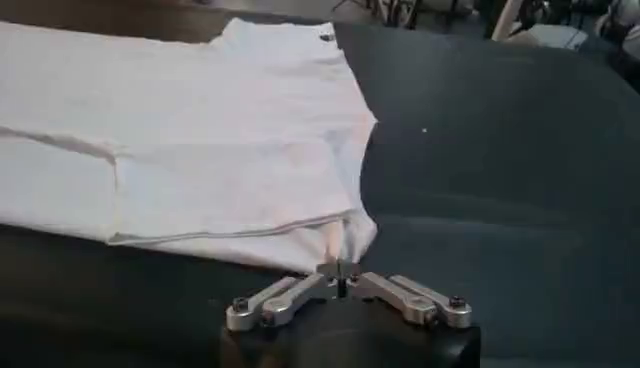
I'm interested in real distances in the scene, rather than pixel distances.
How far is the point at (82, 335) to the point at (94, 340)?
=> Close to 0.9 cm.
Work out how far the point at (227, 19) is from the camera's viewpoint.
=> That's 58.7 cm.
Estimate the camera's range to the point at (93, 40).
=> Somewhere near 48.6 cm.
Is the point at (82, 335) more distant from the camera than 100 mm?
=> Yep
